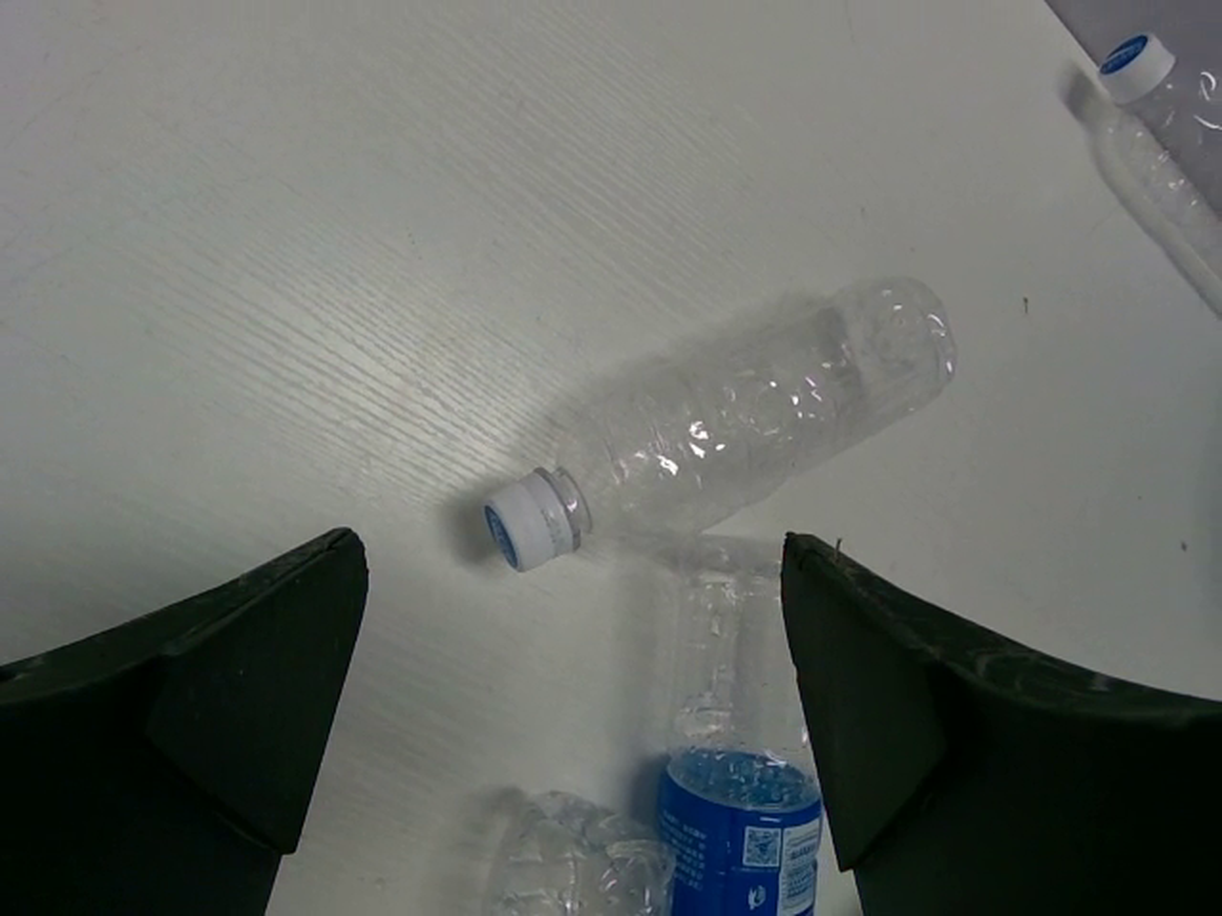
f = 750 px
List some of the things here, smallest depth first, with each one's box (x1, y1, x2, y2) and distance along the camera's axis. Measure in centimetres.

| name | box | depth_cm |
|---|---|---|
| clear plastic bottle | [485, 279, 955, 571] | 26.5 |
| clear plastic bottle | [659, 536, 823, 916] | 27.3 |
| clear plastic bottle | [485, 792, 674, 916] | 27.3 |
| clear plastic bottle | [1100, 32, 1222, 214] | 44.8 |
| clear plastic bottle | [1065, 71, 1222, 317] | 46.3 |

